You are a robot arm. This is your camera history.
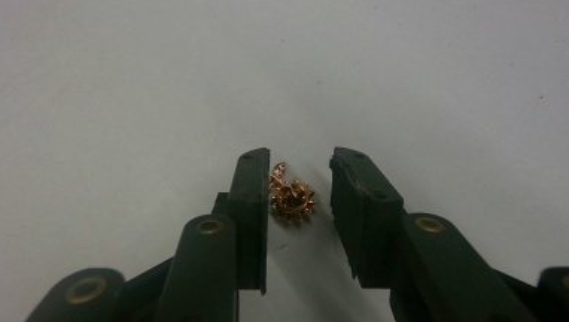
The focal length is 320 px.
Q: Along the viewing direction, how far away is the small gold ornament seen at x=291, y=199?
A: 111mm
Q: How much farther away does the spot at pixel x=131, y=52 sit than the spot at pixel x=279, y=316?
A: 37mm
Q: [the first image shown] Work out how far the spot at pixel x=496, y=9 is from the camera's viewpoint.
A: 146mm
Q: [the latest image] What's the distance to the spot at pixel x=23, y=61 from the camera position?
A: 136mm
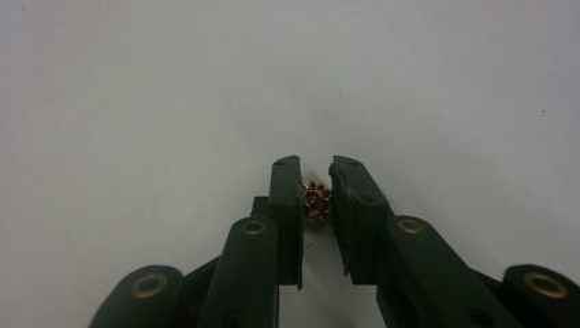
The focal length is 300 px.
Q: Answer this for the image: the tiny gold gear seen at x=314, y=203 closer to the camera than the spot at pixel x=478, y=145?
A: Yes
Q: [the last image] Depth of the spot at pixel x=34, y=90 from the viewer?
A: 139mm
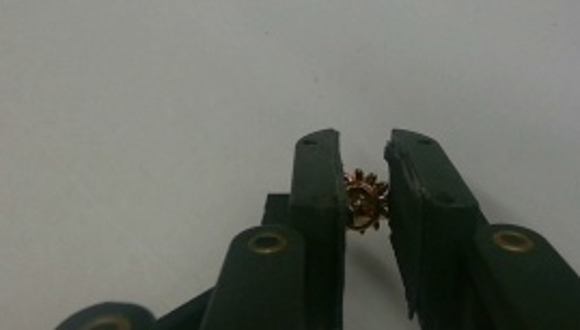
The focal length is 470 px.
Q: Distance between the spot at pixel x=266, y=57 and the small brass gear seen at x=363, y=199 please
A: 76mm
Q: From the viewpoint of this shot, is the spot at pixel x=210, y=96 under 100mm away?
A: No
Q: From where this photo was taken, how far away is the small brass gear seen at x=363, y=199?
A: 101mm
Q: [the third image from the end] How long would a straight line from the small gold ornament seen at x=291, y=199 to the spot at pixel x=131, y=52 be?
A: 95mm
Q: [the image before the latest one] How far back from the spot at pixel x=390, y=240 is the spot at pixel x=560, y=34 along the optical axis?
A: 76mm
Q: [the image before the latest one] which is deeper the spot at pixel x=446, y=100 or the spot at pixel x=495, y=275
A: The spot at pixel x=446, y=100
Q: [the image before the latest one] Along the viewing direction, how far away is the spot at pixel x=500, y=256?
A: 106mm
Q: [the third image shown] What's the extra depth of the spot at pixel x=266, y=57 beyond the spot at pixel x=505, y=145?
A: 24mm
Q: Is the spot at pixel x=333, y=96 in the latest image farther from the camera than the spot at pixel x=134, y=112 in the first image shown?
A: Yes
